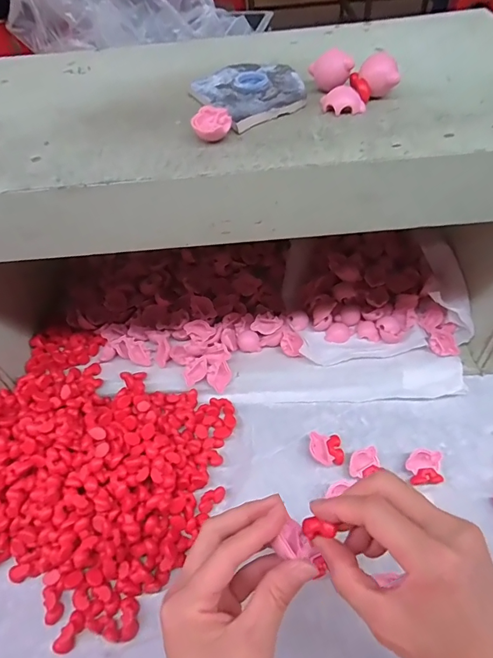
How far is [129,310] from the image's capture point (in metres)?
0.55

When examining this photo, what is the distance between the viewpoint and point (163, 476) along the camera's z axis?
40.5 centimetres

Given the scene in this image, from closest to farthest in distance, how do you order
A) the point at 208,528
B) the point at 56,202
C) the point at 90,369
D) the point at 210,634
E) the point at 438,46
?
the point at 210,634 < the point at 208,528 < the point at 56,202 < the point at 438,46 < the point at 90,369

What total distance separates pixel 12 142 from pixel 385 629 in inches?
16.32

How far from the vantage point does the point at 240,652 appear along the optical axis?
0.697ft

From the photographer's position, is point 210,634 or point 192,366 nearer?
point 210,634

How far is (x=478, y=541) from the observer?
21.5cm

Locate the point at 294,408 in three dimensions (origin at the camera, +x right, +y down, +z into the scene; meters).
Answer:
(0.056, 0.094, 0.485)

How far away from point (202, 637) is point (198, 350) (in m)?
0.32

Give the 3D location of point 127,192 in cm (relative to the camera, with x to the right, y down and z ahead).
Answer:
(-8.3, -9.6, 28.9)

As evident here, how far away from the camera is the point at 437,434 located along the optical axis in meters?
0.45

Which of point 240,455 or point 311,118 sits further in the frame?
point 240,455

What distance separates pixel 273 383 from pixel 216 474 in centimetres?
12.5

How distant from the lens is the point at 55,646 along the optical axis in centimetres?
34.8

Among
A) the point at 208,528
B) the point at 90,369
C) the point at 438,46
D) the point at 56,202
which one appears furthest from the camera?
the point at 90,369

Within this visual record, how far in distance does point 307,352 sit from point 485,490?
0.23 metres

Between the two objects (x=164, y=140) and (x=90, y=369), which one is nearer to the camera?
(x=164, y=140)

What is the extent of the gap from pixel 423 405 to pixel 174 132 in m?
0.38

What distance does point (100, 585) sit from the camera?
37.0cm

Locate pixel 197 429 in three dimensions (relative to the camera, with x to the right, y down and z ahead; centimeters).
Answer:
(-5.5, 11.2, 45.9)

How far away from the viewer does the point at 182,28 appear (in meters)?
0.86

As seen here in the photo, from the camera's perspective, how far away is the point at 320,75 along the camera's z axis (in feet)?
1.09

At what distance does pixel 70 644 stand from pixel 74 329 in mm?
342
